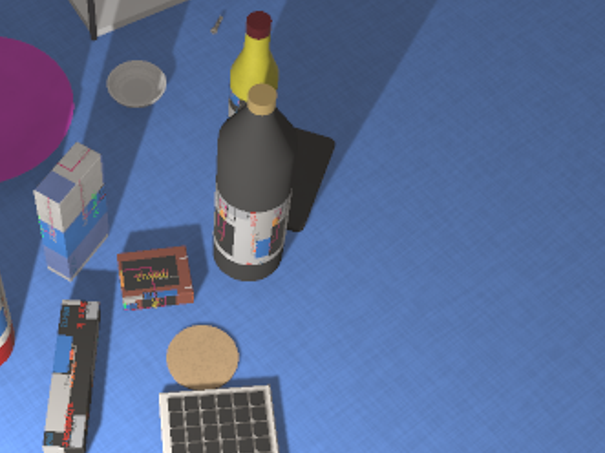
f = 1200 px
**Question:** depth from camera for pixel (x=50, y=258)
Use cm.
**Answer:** 143 cm.

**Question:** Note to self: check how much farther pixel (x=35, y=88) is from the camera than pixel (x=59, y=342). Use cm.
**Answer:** 24 cm.

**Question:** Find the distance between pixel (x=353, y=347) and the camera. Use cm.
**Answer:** 144 cm.

